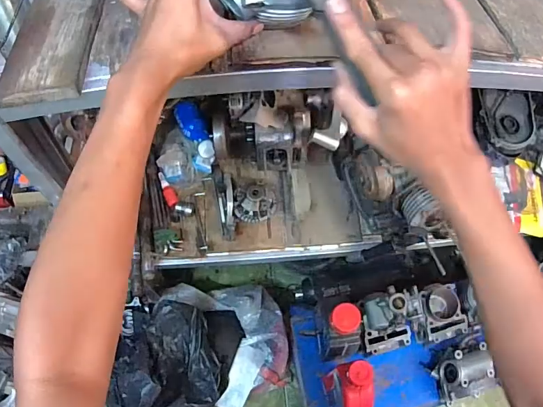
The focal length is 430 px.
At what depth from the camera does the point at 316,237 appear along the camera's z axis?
95.2 centimetres

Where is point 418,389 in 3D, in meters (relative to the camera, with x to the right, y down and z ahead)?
(0.320, 0.391, 0.818)

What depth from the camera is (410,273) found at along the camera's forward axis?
1.329 metres

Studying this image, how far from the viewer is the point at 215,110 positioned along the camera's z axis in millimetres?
902

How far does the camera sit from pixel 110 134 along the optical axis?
309 millimetres

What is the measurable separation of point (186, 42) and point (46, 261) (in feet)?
0.668

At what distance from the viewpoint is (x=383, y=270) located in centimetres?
134.2

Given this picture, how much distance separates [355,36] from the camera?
290 millimetres

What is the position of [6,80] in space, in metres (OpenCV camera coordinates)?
(-0.288, -0.139, 0.393)

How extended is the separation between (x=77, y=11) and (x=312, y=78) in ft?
0.960

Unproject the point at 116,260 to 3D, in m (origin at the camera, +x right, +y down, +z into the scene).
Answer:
(-0.117, 0.043, 0.308)

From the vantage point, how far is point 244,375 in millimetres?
1115

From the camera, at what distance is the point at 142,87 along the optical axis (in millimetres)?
323

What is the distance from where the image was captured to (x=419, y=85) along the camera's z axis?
0.888 feet
